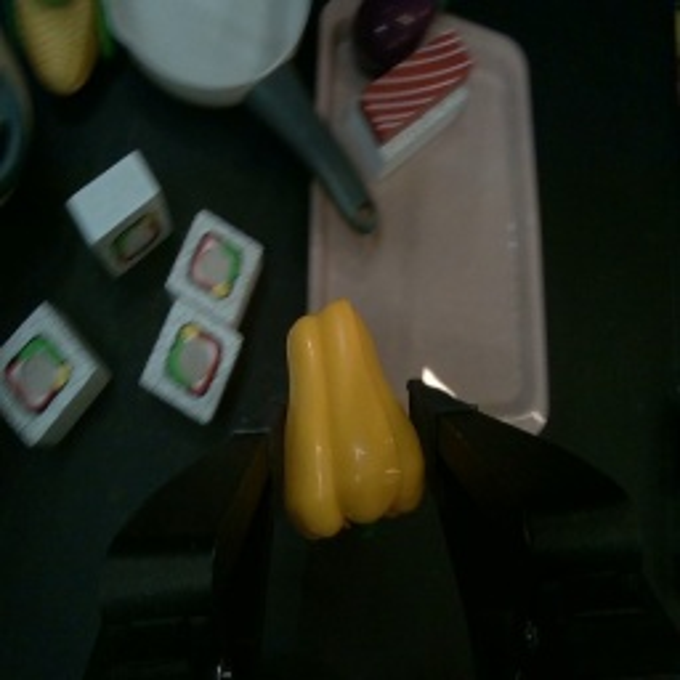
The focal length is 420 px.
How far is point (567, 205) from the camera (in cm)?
29.0
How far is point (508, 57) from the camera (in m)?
0.291
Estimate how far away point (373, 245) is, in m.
0.258
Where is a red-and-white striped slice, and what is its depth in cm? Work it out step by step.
Pixel: (436, 70)
Endpoints: (369, 119), (466, 49)
Size in the image = √((466 − 369)² + (119 − 49)²) = 120 px
Physical size ≈ 7.3 cm
Depth = focal length × physical size / size in the image = 420 × 7.3 / 120 = 25.6 cm
